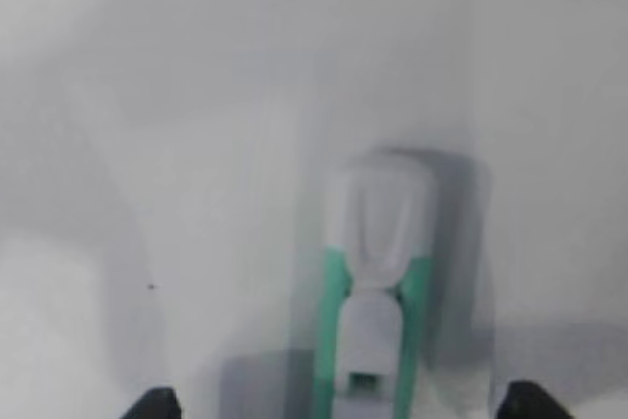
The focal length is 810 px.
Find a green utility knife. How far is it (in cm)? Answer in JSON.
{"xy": [383, 197], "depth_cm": 10.8}
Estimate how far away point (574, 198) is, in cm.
12.1
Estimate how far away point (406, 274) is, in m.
0.112
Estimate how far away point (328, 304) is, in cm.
11.4
